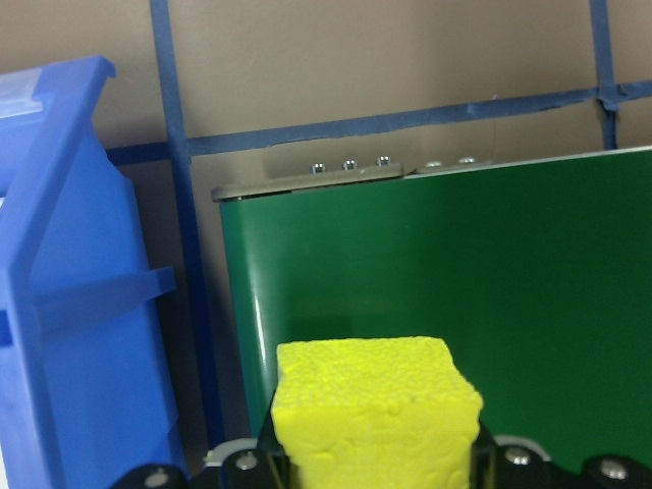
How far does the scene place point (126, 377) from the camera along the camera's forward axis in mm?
202

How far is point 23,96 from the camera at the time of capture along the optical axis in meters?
0.201

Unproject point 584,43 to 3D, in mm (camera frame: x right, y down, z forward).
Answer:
(141, -112, 261)

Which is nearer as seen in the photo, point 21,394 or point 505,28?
point 21,394

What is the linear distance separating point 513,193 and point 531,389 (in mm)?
83

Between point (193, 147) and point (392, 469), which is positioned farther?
point (193, 147)

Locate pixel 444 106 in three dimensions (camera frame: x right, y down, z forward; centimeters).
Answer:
(6.4, -7.7, 26.2)

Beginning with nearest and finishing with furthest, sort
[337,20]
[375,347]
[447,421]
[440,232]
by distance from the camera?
[447,421] < [375,347] < [440,232] < [337,20]

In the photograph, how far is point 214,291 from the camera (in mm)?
266

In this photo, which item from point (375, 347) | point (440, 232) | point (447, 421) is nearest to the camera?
point (447, 421)

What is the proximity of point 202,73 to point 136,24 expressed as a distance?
1.78 inches

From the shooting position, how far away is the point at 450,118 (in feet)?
0.862

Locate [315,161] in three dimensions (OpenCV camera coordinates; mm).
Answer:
(-8, -47, 263)

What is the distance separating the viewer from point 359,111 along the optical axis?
26.2 cm

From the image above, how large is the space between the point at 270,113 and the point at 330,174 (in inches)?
3.35

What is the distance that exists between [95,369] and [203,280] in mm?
96

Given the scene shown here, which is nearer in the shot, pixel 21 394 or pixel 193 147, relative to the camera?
pixel 21 394

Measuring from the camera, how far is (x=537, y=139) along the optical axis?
10.37 inches

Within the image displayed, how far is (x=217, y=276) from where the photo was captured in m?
0.266

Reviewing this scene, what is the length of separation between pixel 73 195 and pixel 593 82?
0.269 metres

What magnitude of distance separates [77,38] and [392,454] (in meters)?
0.267

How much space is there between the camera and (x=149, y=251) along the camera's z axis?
265 mm

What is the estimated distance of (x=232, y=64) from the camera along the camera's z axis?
0.261 m
